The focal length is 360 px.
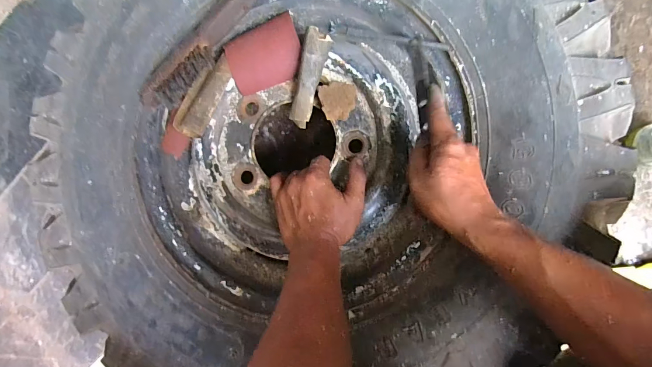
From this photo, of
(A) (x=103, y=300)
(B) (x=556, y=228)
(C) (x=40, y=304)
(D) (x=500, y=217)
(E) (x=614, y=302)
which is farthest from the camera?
(C) (x=40, y=304)

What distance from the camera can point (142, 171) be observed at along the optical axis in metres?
0.492

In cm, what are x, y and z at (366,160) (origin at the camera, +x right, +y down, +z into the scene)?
(5.3, -3.0, 46.7)

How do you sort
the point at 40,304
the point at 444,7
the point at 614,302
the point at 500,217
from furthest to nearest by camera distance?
the point at 40,304 > the point at 444,7 > the point at 500,217 > the point at 614,302

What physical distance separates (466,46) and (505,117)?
9.4 cm

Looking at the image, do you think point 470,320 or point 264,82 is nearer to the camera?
point 470,320

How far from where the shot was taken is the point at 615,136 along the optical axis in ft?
1.334

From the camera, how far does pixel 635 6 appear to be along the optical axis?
21.70 inches

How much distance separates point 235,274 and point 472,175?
32.9cm

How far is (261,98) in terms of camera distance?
491mm

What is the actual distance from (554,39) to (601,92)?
7.6 centimetres

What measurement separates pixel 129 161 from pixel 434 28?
1.414 ft

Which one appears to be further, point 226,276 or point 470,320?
point 226,276

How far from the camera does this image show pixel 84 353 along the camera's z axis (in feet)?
2.244

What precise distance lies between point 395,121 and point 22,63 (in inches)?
29.83

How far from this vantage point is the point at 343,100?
465mm

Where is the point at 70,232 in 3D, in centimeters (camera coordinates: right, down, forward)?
(-34.2, 6.6, 47.8)

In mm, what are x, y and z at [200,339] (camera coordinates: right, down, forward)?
(-155, 192, 441)

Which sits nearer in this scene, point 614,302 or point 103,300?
point 614,302

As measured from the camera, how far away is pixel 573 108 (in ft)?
1.250

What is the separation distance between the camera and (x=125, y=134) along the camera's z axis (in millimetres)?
485

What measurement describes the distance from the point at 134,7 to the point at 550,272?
55.6 cm

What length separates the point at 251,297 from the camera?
1.531 ft
